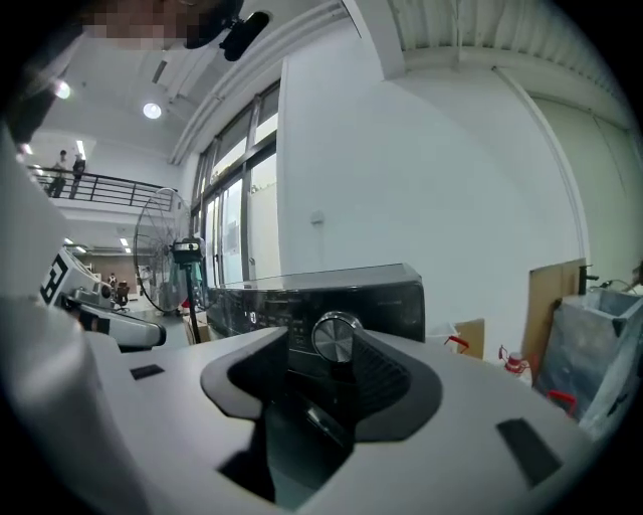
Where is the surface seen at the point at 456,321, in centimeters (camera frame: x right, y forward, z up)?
(78.6, 66.7, -38.0)

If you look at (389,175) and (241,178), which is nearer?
(389,175)

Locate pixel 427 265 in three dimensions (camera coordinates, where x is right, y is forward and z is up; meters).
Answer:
(0.609, 0.768, -0.050)

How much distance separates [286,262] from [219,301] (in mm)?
872

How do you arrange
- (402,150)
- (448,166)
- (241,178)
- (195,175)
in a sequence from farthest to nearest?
(195,175) → (241,178) → (402,150) → (448,166)

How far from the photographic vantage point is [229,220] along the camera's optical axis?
225.4cm

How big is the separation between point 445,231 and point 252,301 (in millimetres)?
980

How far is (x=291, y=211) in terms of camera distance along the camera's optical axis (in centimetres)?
121.7

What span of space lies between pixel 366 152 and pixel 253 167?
1.921 metres

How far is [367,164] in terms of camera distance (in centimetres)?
92.4

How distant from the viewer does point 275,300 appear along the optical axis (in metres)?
0.240

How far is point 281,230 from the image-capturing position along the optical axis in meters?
1.244

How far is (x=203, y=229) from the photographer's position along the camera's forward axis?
2697 millimetres

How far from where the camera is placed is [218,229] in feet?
7.829

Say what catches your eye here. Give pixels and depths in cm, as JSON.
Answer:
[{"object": "dial", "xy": [336, 337], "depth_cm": 17.7}]

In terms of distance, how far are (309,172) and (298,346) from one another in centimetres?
124.4

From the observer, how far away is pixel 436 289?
740 millimetres

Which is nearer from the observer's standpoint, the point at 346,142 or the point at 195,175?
the point at 346,142
